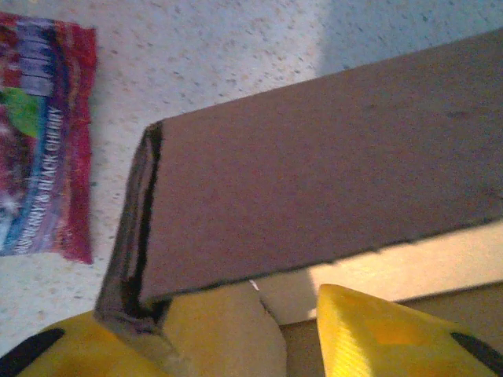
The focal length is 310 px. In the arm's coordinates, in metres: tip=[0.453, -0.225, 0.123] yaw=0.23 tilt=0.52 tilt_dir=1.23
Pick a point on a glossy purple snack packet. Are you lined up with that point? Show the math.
Glossy purple snack packet: pixel (44, 141)
Where the gripper would land: (206, 235)
Gap right in the image: about -0.079 m
Gap up in the image: about 0.054 m
Image right, in the arm's axes = (cos(yaw), sin(yaw)) = (cos(0.23), sin(0.23)) = (0.974, 0.228)
Image up, in the arm's axes = (-sin(yaw), cos(yaw)) = (-0.228, 0.974)
Move = gap right * image right + gap up * image up = -0.079 * (0.974, 0.228) + 0.054 * (-0.228, 0.974) = (-0.089, 0.035) m
Target = tip + move = (0.453, -0.225) + (-0.089, 0.035) = (0.364, -0.190) m
Length of the move = sqrt((-0.089)^2 + 0.035^2) = 0.096 m
Lined up (within 0.02 m)? 0.096 >= 0.02, so no
